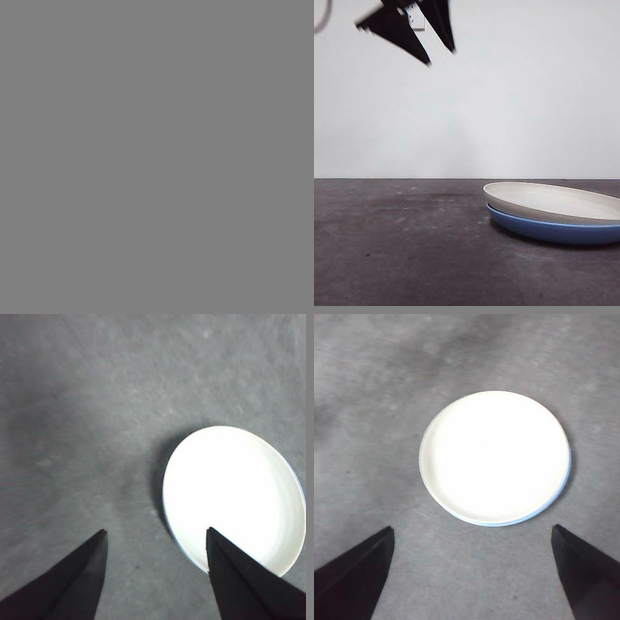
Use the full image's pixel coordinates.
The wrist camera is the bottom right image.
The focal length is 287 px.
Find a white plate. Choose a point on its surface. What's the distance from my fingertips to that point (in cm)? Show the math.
Where the fingertips would meet: at (474, 535), depth ≈ 12.3 cm
White plate: at (494, 457), depth ≈ 42.4 cm
Ahead = object depth − fingertip depth = 42.4 − 12.3 = 30.1 cm
Right of the fingertips ≈ 3.2 cm
Down from the fingertips ≈ -4.2 cm
Straight-line distance = √(ahead² + right² + down²) = √(30.1² + 3.2² + (-4.2)²) = 30.6 cm
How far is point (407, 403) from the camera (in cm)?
50.0
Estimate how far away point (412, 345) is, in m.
0.568
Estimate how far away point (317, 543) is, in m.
0.415
